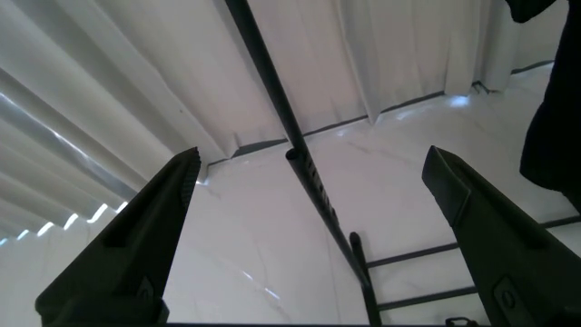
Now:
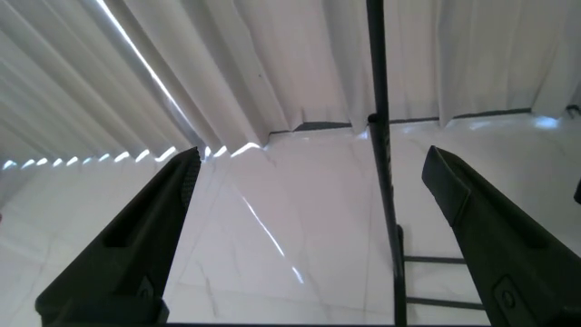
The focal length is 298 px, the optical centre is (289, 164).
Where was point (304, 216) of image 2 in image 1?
[260, 246]
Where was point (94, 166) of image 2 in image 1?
[13, 246]
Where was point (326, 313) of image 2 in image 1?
out of view
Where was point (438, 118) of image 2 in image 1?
[366, 116]
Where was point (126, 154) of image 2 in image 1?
[50, 225]
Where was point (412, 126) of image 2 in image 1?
[345, 128]
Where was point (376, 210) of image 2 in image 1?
hidden
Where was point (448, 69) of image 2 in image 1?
[363, 69]
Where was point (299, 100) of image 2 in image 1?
[228, 126]
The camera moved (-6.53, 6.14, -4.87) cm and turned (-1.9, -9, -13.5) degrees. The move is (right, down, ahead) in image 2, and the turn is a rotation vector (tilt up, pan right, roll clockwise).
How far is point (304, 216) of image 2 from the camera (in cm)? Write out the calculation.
In image 1: (260, 246)
Lens distortion: small
Corrected for the turn = (260, 246) rotated by (1.9, 9, 13.5) degrees = (290, 232)
Disparity in y = 232 − 216 = 16 px
Pixels from centre = 232 − 164 = 68 px
Depth = (focal length × move down − pixels from centre × move ahead) ÷ disparity = (298 × 6.14 − 68 × (-4.87)) ÷ 16 = (1829.72 − (-331.16)) ÷ 16 = 2160.88 ÷ 16 = 135.1 cm
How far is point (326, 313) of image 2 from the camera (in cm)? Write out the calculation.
In image 1: out of view, so can't triangulate
Estimated depth ≈ 104.5 cm
